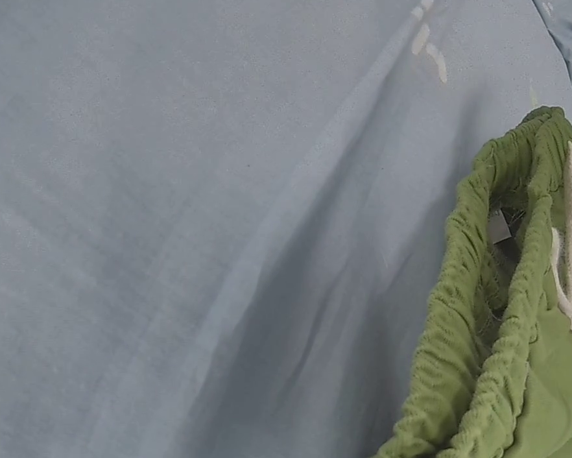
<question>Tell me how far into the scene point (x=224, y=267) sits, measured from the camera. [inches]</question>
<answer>3.6 inches</answer>
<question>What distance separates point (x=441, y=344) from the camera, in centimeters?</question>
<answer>8.2 centimeters</answer>
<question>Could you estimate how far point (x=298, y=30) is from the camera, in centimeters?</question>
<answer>12.4 centimeters</answer>
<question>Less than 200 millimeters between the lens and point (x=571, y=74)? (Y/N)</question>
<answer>N</answer>
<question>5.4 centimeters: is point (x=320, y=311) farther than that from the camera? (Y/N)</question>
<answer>Y</answer>
